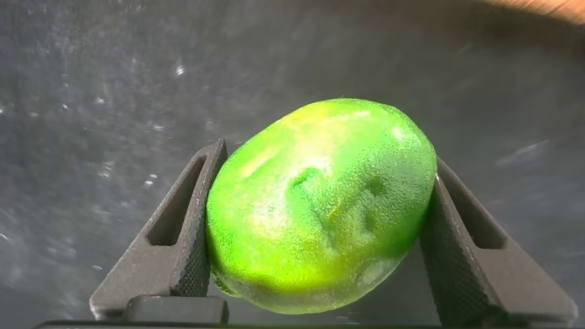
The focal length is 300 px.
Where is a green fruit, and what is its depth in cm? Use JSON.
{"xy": [320, 193], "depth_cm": 7.8}
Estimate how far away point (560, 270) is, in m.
0.207
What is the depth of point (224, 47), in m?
0.175
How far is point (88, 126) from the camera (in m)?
0.185
